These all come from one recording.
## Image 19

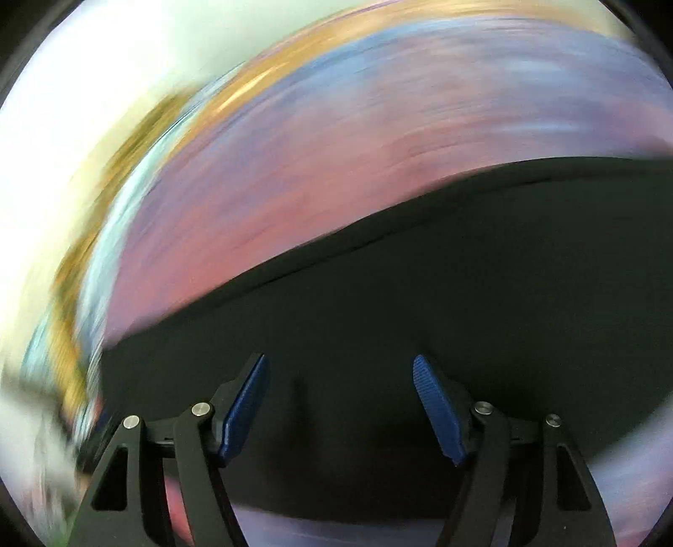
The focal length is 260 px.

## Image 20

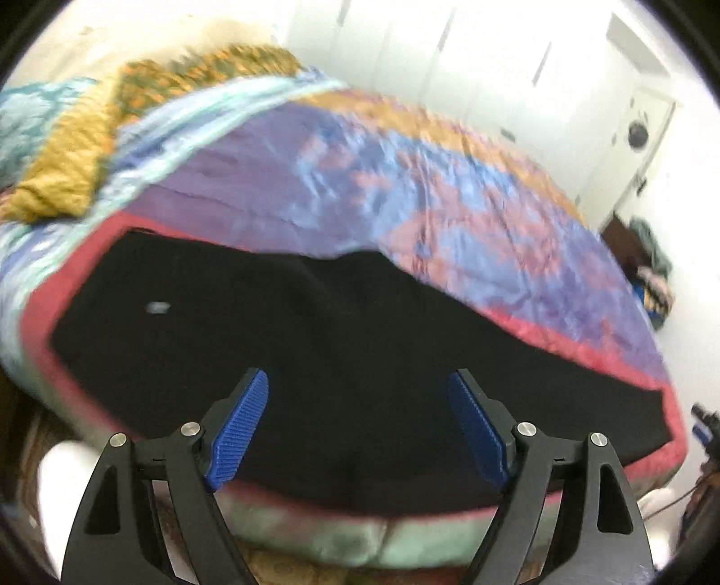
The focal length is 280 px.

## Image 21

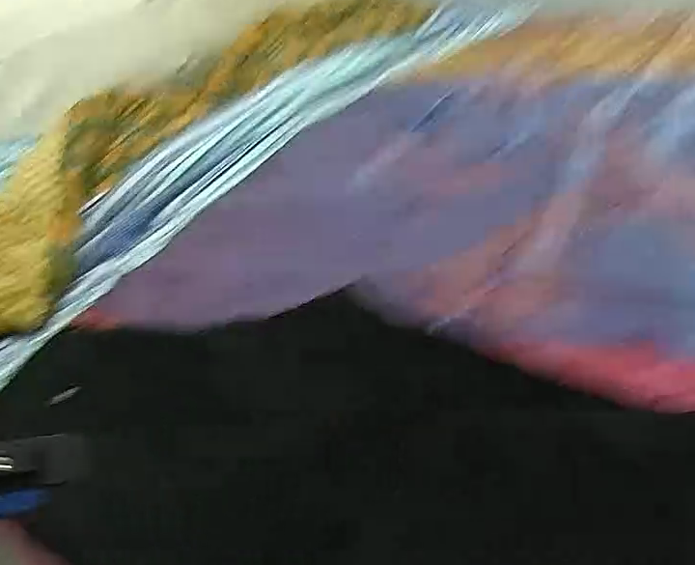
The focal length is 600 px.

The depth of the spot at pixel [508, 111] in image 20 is 1600 mm.
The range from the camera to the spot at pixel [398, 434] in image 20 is 187 mm.
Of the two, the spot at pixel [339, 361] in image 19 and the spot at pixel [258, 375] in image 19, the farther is the spot at pixel [339, 361] in image 19.
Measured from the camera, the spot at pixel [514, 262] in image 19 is 108 mm away.
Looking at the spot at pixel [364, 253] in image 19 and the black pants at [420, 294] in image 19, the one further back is the spot at pixel [364, 253] in image 19.
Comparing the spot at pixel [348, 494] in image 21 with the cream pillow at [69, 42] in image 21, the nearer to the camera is the spot at pixel [348, 494] in image 21.
